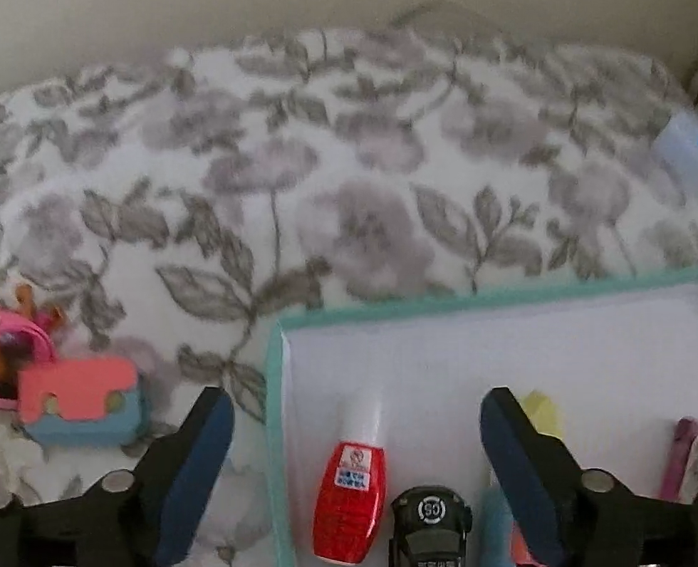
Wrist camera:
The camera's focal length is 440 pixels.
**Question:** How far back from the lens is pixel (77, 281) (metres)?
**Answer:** 0.230

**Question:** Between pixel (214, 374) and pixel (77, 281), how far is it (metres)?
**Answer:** 0.110

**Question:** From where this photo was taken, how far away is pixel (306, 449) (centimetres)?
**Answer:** 19.0

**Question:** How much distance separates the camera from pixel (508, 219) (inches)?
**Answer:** 9.7

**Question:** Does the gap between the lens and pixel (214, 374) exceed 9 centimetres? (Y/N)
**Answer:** Y

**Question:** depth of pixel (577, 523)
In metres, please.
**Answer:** 0.066

